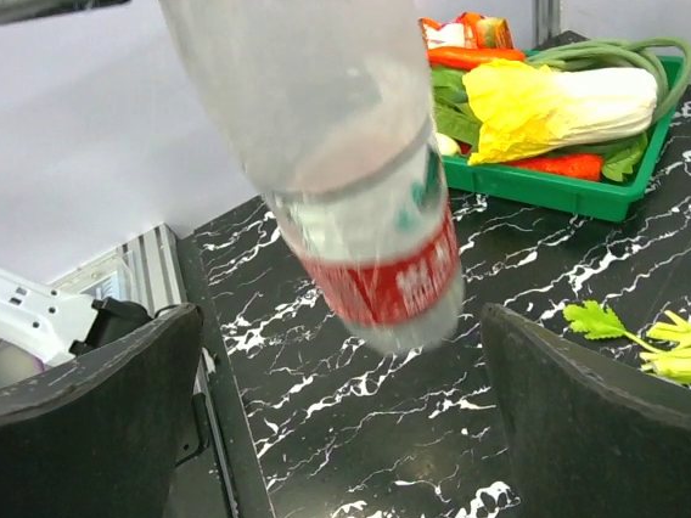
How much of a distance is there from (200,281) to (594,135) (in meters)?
0.535

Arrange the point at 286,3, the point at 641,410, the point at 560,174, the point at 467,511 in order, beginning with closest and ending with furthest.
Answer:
the point at 641,410 < the point at 286,3 < the point at 467,511 < the point at 560,174

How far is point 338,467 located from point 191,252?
409 millimetres

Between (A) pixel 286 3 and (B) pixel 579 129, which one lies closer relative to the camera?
(A) pixel 286 3

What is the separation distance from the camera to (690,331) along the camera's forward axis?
425 mm

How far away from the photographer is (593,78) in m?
0.505

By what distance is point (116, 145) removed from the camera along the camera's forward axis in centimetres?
67.7

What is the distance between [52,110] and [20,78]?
1.93 inches

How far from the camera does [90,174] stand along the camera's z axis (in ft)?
2.266

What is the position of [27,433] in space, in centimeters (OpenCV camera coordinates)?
(-4.6, 2.5, 6.8)

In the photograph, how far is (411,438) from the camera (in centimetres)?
45.7

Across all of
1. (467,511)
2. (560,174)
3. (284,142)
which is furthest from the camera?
(560,174)

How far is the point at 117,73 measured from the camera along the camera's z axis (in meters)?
0.617

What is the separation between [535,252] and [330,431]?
0.989ft

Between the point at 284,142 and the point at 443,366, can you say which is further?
the point at 443,366

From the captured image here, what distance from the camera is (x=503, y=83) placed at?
0.508 meters

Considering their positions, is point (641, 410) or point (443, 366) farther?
point (443, 366)

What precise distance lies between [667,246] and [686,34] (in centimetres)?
30.8

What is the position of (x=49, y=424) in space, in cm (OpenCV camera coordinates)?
(-4.5, 2.6, 7.3)

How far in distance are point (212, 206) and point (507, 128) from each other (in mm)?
493

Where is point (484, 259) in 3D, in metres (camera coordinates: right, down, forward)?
(0.163, 0.001, 0.556)

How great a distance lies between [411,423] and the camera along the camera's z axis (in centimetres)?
46.5

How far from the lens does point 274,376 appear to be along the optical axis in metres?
0.547
